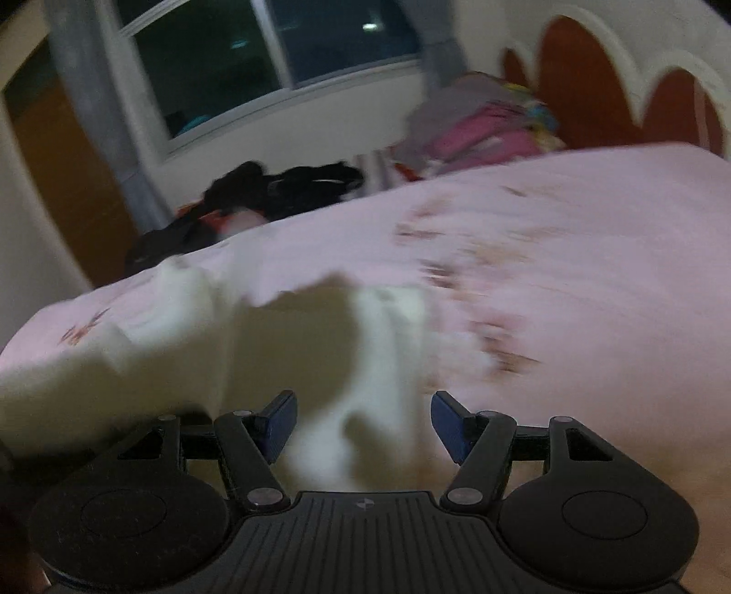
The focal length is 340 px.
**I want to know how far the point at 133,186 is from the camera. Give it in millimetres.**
1616 mm

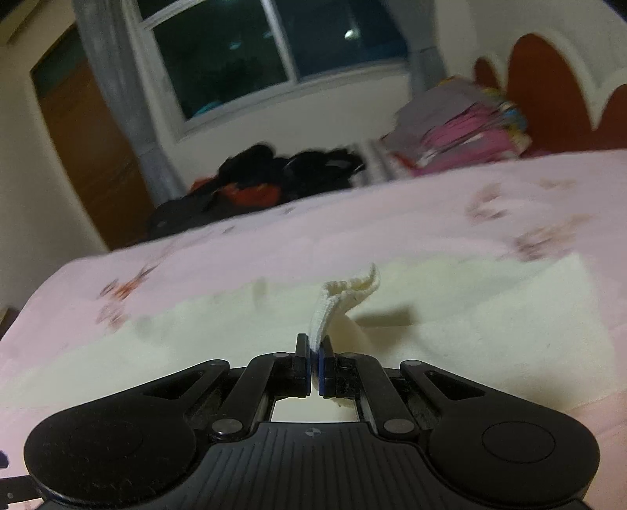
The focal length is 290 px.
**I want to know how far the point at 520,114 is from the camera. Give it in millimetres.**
942 mm

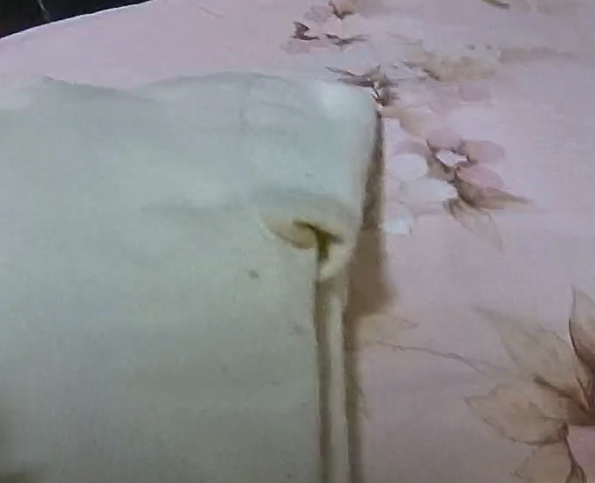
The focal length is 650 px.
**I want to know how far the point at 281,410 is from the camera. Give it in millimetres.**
182 mm

